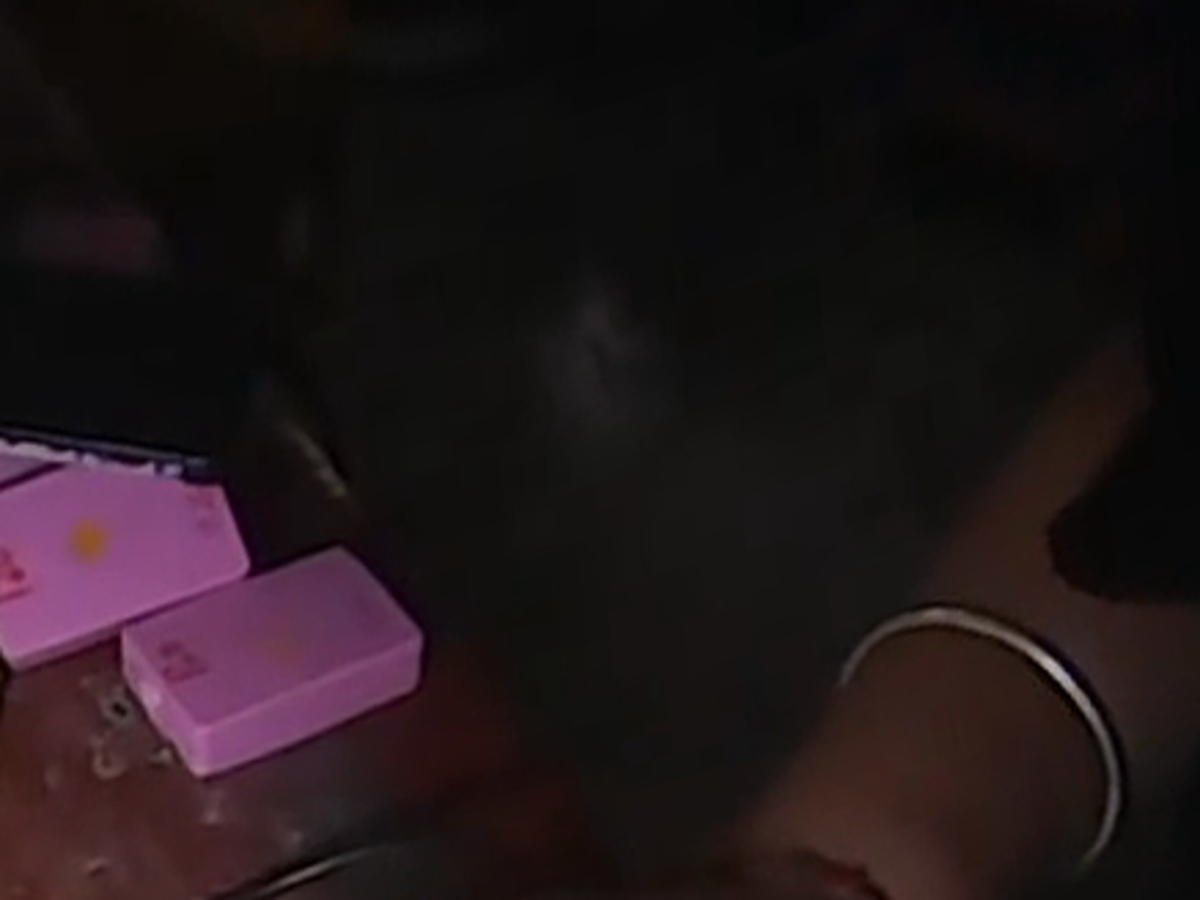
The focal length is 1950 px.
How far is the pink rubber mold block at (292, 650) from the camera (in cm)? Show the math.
Endpoints: (148, 719), (409, 616)
Actual span ~ 7.4 cm
Apparent span = sqrt((409 - 148)**2 + (719 - 616)**2) = 281 px
Distance from the camera = focal length * actual span / apparent span = 1950 * 7.4 / 281 = 51.4 cm
